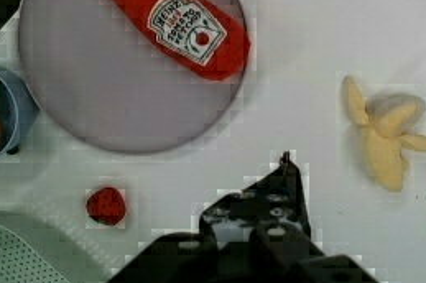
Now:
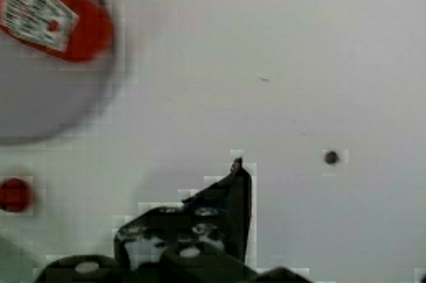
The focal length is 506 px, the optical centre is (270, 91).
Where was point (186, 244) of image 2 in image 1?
on the gripper
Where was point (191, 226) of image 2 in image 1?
on the gripper
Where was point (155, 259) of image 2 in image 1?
on the gripper
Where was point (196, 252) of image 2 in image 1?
on the gripper
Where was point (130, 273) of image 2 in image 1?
on the gripper
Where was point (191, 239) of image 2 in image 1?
on the gripper
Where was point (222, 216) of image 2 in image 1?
on the gripper
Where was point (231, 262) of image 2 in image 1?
on the gripper
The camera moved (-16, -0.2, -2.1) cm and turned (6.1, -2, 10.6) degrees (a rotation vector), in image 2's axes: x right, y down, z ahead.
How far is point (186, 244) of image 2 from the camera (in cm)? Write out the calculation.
In image 1: it moves with the camera, so can't triangulate
Depth by eye ≈ 10.2 cm
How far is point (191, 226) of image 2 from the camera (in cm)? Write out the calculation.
In image 1: it moves with the camera, so can't triangulate
Depth by eye ≈ 11.3 cm
